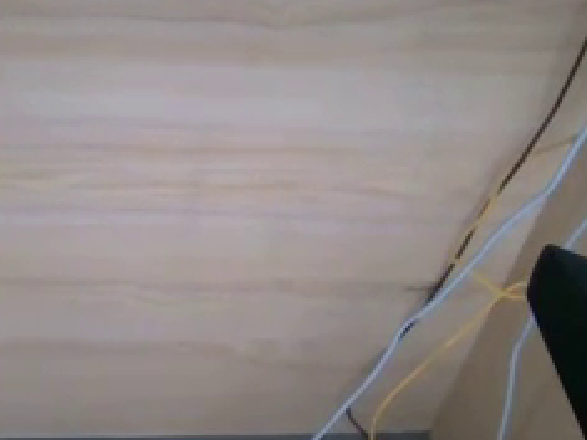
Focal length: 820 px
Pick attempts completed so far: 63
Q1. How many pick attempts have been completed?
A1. 63 pick attempts

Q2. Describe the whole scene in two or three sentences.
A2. A pale, wood-grained panel fills most of the view. Several thin cables or cords, coloured yellow, pale blue-white and dark, run along the right side. A dark, angular object sticks in from the right edge.

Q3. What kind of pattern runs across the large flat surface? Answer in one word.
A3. Woodgrain

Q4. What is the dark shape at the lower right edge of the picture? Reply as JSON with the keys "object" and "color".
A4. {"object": "angular piece, probably a gripper finger", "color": "black"}

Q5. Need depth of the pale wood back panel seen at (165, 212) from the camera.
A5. 95.2 centimetres

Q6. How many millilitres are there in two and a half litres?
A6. 2,500 millilitres

